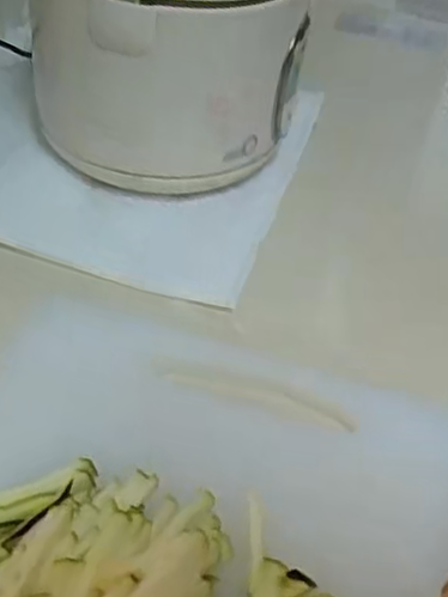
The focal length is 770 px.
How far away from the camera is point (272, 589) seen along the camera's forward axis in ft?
1.301

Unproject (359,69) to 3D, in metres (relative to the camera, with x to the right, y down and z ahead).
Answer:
(0.174, -0.293, 0.987)

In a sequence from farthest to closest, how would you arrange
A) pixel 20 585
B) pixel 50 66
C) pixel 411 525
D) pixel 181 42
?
pixel 50 66 → pixel 181 42 → pixel 411 525 → pixel 20 585

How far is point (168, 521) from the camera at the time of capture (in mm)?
424

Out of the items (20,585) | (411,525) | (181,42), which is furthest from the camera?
(181,42)

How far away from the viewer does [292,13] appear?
0.596 meters

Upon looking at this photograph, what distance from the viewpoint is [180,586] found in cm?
37.1

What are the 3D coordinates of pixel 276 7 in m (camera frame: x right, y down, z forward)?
(0.039, -0.218, 0.577)

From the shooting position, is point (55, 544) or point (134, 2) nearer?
point (55, 544)

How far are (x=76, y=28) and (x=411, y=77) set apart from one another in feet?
1.876

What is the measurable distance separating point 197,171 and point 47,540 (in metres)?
0.357

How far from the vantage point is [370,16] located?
1.015 meters

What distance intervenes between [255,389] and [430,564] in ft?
0.517

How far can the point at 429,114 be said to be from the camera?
1069mm

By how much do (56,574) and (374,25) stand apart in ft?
2.753

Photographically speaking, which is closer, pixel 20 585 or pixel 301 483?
pixel 20 585

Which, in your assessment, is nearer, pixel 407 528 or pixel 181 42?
pixel 407 528

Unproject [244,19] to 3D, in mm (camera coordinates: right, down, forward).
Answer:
(16, -209, 577)

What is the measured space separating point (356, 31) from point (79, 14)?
0.511m

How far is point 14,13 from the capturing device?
3.009 feet

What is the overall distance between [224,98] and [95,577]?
362mm

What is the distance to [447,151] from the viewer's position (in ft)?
3.622

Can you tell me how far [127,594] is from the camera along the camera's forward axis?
1.173 feet
